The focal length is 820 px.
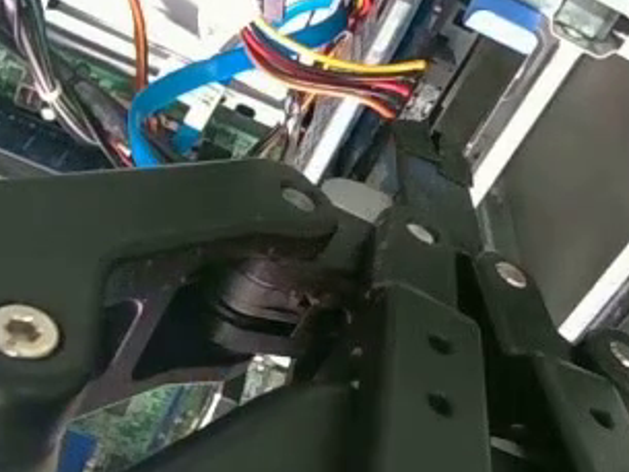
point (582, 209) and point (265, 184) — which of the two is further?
point (582, 209)

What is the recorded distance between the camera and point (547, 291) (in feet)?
0.94

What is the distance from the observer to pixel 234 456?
7.4cm

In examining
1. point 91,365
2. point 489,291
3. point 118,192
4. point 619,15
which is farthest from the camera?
point 619,15

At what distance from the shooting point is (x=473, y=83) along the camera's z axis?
19.8 cm

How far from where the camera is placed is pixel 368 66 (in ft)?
0.64

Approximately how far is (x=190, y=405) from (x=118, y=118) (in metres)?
0.20

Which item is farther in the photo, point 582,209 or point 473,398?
point 582,209

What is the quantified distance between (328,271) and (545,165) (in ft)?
0.77

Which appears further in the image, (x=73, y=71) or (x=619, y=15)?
(x=73, y=71)

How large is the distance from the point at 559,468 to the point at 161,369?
0.05m

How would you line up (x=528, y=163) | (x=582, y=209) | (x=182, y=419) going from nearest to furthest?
(x=582, y=209) < (x=528, y=163) < (x=182, y=419)

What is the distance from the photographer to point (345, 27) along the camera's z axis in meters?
0.25

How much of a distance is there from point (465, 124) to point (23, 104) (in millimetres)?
223

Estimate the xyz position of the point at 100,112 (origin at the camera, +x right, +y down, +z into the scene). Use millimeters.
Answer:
(-77, -45, 300)

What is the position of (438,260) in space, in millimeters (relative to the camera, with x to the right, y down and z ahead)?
(19, 4, 122)

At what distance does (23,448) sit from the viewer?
71 millimetres

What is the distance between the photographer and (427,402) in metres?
0.08

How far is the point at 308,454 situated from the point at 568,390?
0.116ft

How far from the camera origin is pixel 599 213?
0.862ft

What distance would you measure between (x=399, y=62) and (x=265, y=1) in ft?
0.12

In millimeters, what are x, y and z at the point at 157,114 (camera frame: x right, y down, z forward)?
(-59, -46, 315)

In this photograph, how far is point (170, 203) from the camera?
0.10 meters
